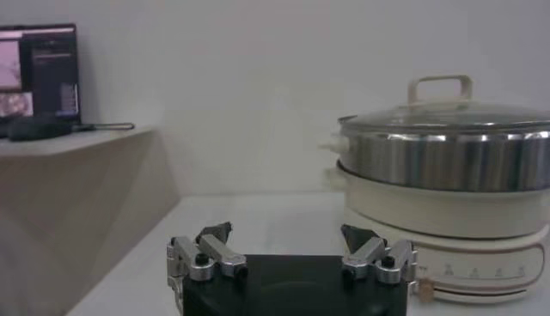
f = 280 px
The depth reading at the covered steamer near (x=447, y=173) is 12.2 inches.
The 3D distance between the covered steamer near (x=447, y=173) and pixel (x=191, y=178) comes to 24.8 inches.
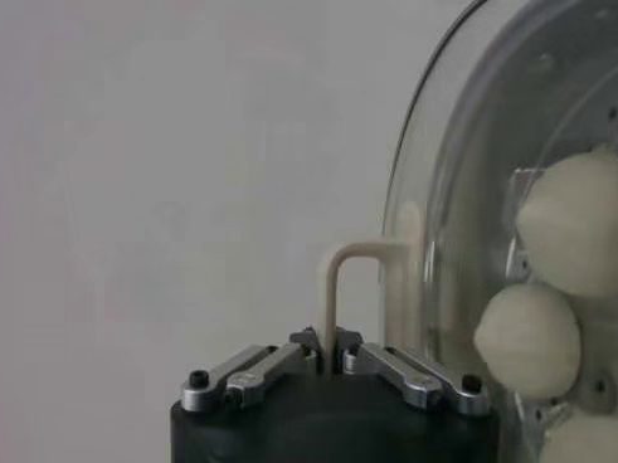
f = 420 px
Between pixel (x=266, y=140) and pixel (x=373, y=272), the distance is 8.1 inches.
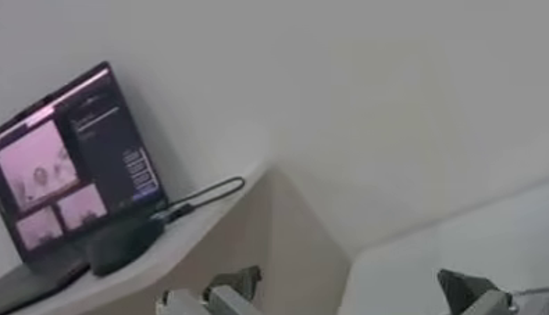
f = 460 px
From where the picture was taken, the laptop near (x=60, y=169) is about 32.7 inches away.
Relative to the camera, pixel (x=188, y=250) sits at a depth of 19.7 inches.
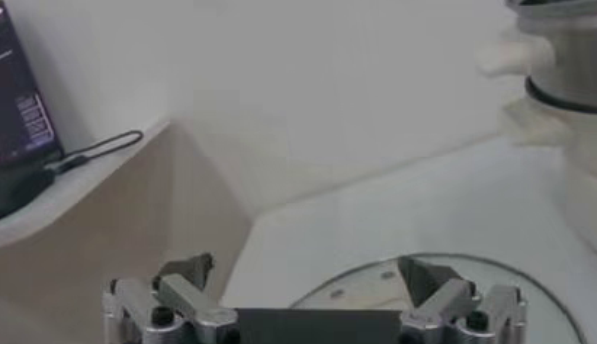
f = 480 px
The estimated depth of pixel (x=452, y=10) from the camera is 24.8 inches.
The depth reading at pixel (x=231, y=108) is 28.2 inches.
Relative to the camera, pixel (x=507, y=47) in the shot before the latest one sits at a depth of 23.0 inches.
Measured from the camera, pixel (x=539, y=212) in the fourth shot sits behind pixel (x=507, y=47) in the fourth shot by 5.7 inches.
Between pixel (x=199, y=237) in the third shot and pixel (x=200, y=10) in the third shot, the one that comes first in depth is pixel (x=199, y=237) in the third shot.
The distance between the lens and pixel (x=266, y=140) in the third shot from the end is 19.7 inches.
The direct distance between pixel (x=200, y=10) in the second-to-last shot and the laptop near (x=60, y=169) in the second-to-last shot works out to 14.7 inches.
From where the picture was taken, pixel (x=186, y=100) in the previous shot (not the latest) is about 29.6 inches away.
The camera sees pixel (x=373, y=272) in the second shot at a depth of 20.1 inches.
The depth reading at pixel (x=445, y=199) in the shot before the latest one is 26.3 inches.
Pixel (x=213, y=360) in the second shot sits 19.6 inches from the camera.
